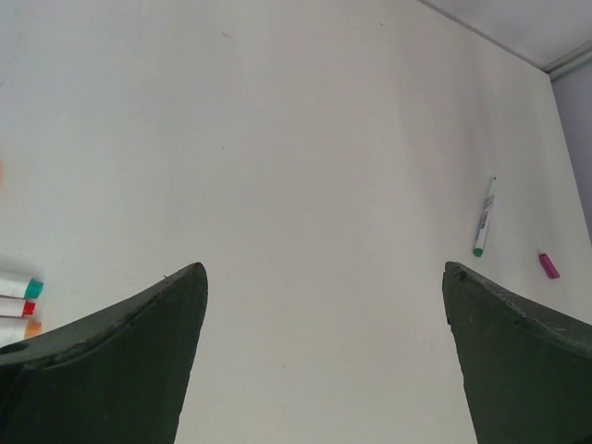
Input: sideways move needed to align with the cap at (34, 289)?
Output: Left by 17.1 centimeters
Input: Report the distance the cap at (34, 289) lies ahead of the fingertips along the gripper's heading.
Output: 3.6 centimeters
